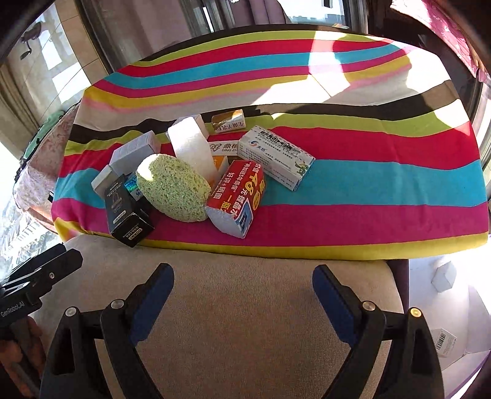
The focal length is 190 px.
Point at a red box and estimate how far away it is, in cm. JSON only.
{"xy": [232, 204], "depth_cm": 13.8}
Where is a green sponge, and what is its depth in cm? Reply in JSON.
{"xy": [169, 183], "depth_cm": 14.2}
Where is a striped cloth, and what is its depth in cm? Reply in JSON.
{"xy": [394, 183], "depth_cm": 16.0}
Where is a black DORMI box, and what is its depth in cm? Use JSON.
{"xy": [128, 223], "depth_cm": 16.6}
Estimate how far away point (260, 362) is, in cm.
10.0
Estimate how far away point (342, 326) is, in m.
0.065
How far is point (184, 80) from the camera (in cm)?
40.2
